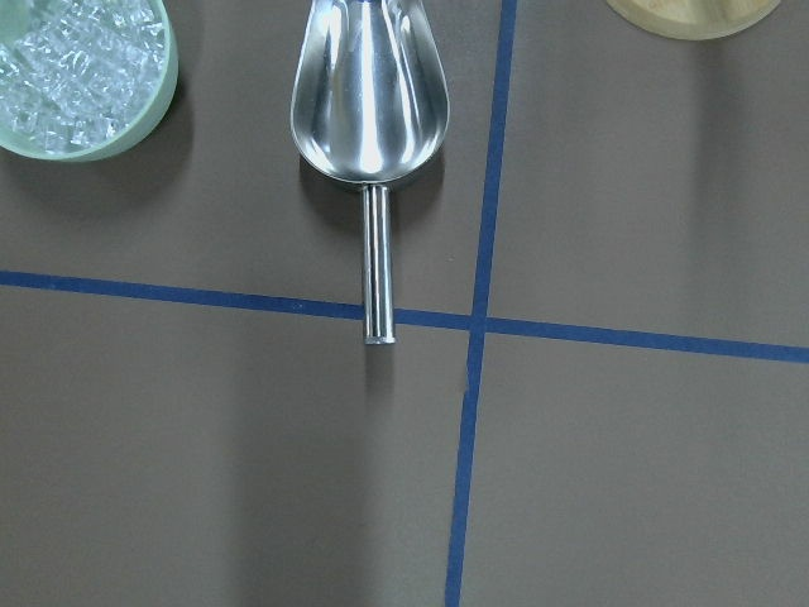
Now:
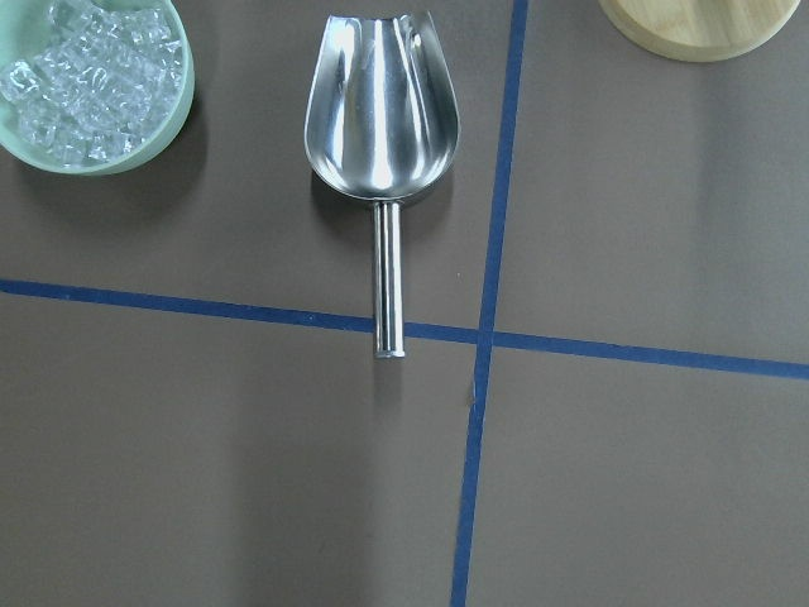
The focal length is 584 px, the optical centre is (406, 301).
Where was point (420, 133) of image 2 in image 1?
[409, 116]
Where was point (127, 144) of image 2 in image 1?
[109, 129]
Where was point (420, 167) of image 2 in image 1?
[409, 150]
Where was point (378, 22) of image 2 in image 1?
[366, 3]
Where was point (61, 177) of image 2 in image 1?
[43, 164]
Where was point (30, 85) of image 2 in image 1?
[11, 70]
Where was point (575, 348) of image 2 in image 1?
[570, 333]
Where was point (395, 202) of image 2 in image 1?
[384, 186]
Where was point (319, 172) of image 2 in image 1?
[306, 156]
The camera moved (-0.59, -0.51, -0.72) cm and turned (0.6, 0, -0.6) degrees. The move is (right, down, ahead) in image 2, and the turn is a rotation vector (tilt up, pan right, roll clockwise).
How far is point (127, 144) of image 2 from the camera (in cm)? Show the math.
Match in image 1: (109, 129)
Lens distortion: small
With the camera's turn undone = (109, 129) rotated by (-0.6, 0, 0.6) degrees = (112, 133)
Parallax in x = 112 - 127 = -15 px
Pixels from centre = 112 - 406 = -294 px
Depth = (focal length × move right - pixels from centre × move ahead) / parallax = (584 × (-0.59) - (-294) × (-0.72)) / (-15) = (-344.56 - 211.68) / (-15) = -556.24 / (-15) = 37.1 cm
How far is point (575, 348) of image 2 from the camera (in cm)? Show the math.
Match in image 1: (570, 333)
Lens distortion: small
With the camera's turn undone = (570, 333) rotated by (-0.6, 0, 0.6) degrees = (570, 341)
Parallax in y = 341 - 348 = -7 px, too small to triangulate
Depth by eye ≈ 39.1 cm
